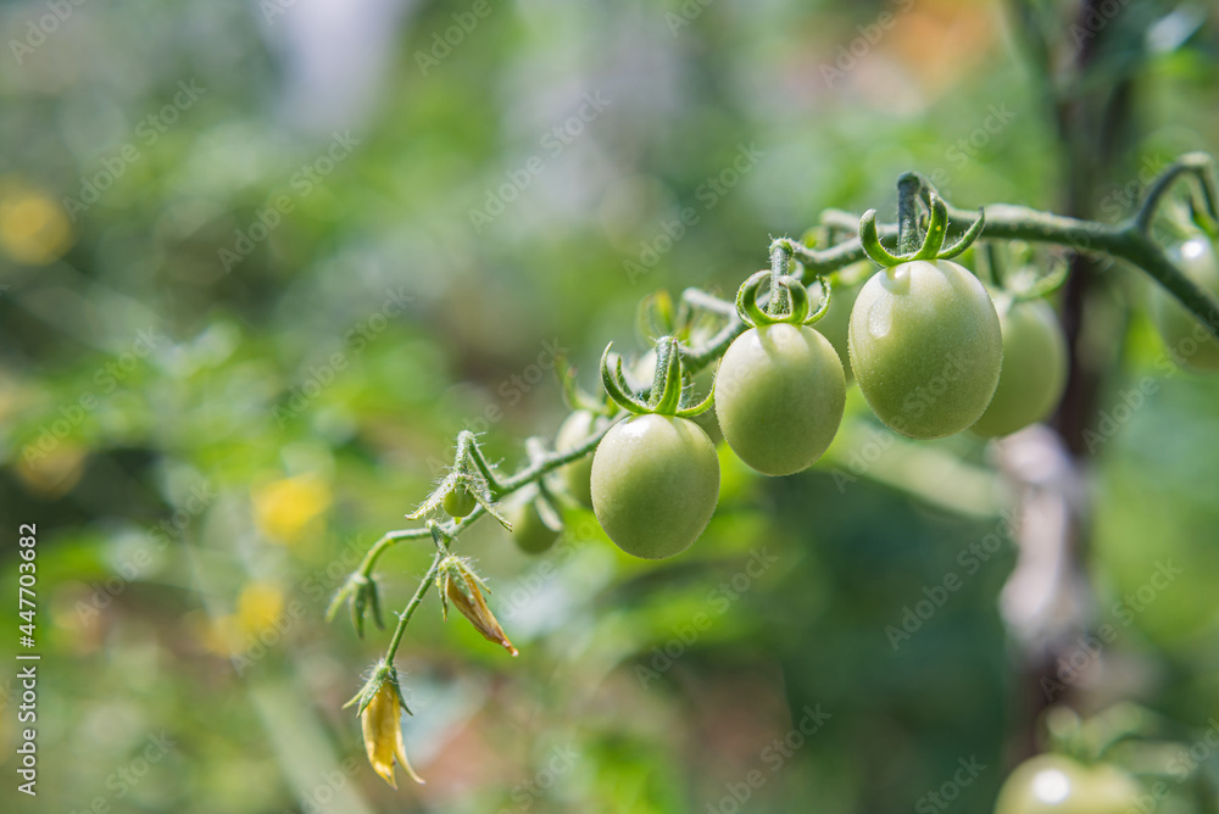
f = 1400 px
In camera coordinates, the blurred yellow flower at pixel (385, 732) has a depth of 19.7 cm.
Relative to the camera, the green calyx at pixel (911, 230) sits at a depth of 19.1 cm.
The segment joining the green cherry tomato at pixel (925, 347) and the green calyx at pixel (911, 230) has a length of 1.8 cm.
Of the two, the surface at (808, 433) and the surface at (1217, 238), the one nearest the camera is the surface at (808, 433).
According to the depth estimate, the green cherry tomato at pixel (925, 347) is 18.4 cm from the camera.
